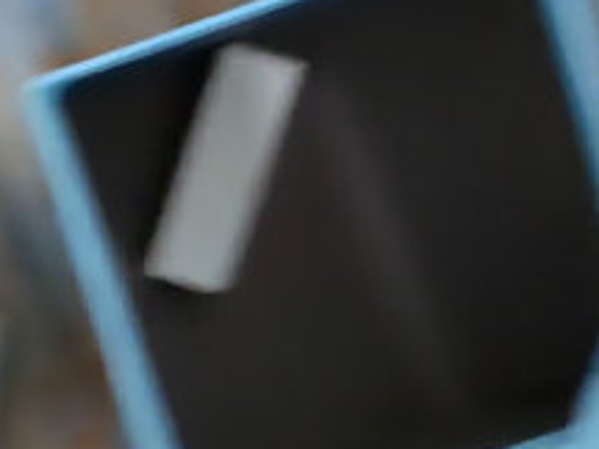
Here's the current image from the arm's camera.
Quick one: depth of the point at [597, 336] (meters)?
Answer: 0.405 meters
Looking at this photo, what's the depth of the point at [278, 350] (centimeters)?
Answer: 41.0 centimeters
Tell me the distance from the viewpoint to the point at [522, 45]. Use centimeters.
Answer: 39.8 centimeters
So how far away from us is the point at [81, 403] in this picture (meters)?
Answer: 0.416 meters
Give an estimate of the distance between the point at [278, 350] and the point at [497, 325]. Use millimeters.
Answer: 72 millimeters
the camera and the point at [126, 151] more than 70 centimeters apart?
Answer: no
